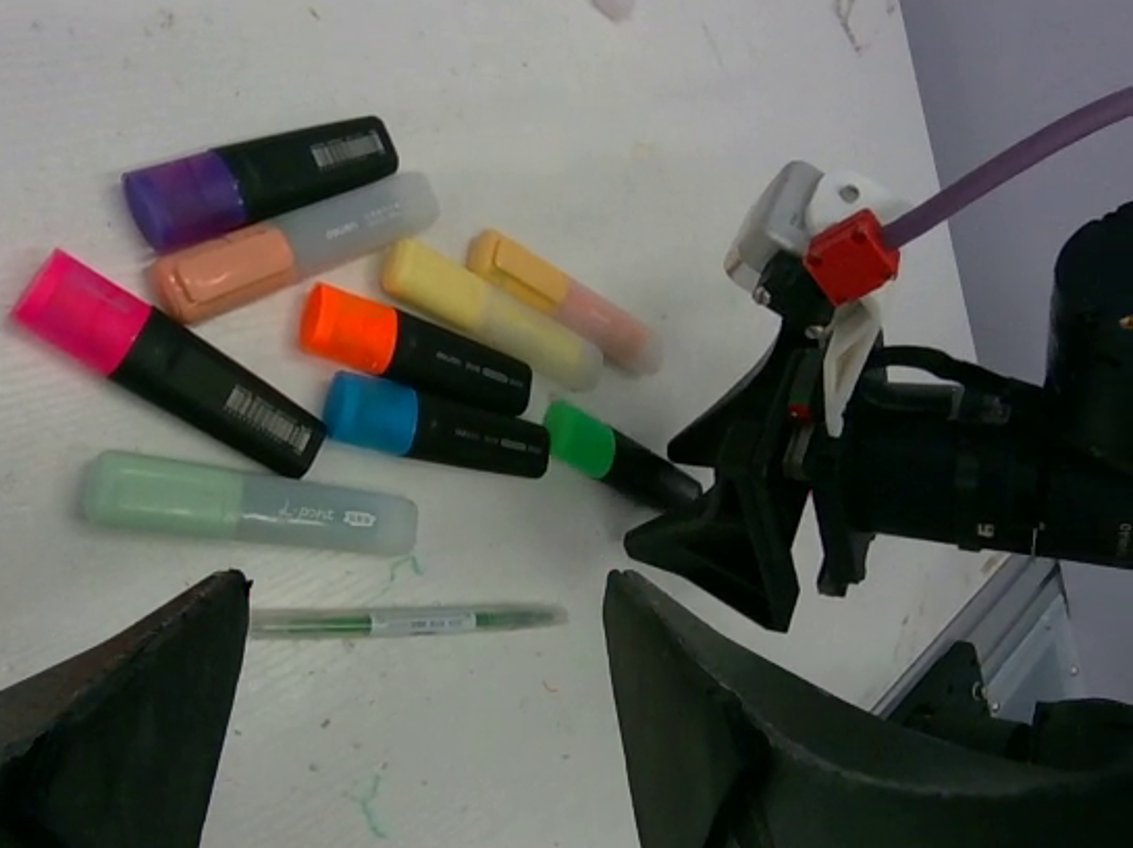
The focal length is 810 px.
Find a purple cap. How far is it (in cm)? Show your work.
Location: (181, 198)
Endpoints: (133, 217), (238, 184)
Size in the image = √((238 - 133)² + (217 - 184)²) = 110 px
Physical size ≈ 3.6 cm
Distance = focal length · physical size / size in the image = 810 · 3.6 / 110 = 26.5 cm
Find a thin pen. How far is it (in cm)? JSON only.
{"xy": [406, 620], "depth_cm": 30.9}
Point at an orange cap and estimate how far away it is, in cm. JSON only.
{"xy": [344, 327], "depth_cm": 29.4}
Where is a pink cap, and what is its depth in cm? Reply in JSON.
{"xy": [77, 310], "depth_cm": 23.9}
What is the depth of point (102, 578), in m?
0.254
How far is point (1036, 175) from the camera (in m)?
0.624
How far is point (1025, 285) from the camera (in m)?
0.650
